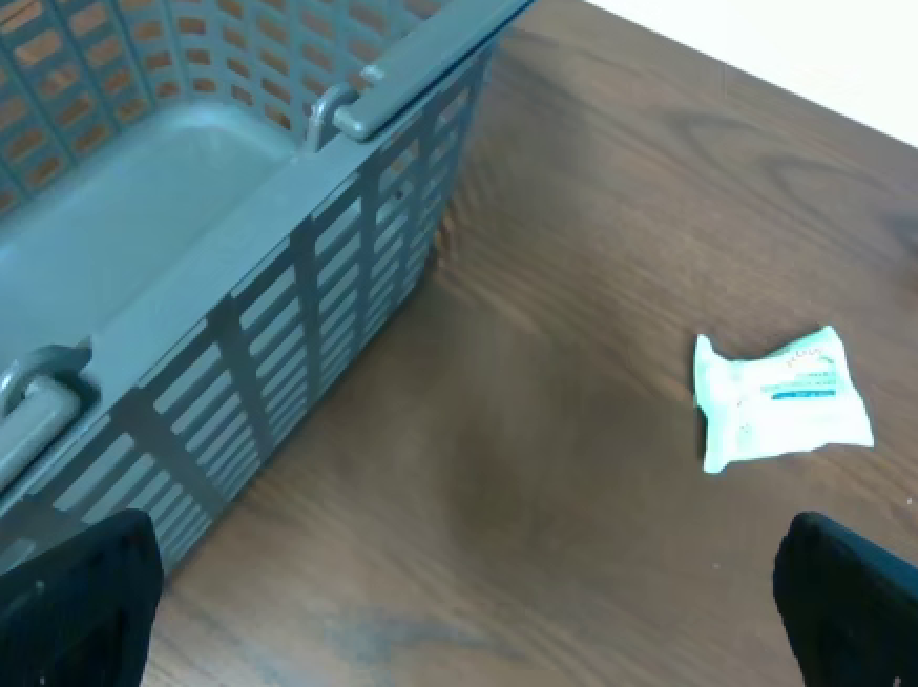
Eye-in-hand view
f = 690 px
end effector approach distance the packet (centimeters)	29.0
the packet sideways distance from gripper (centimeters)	20.2 right
